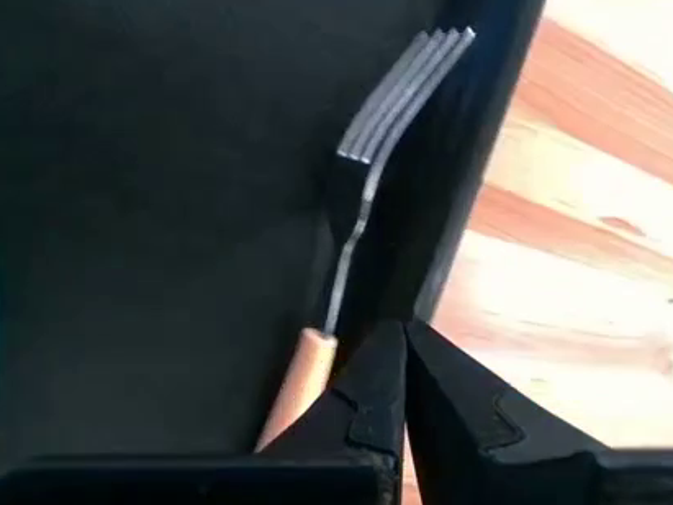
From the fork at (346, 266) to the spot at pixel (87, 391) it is 81 millimeters.
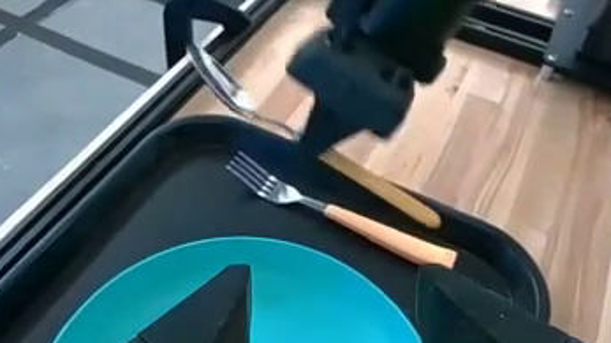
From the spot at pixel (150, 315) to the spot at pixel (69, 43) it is 1809 millimeters.
